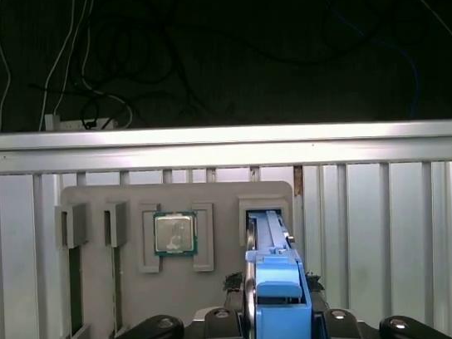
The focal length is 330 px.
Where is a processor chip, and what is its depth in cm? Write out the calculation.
Position in the image: (174, 233)
Edge pixels: (175, 212), (175, 253)
Size in pixels = 253 - 212 = 41 px
Actual size: about 3.6 cm
Depth = focal length * actual size / size in pixels = 330 * 3.6 / 41 = 29.0 cm
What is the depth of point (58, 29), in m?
1.14
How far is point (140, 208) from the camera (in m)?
0.28
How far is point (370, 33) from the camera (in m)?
1.15
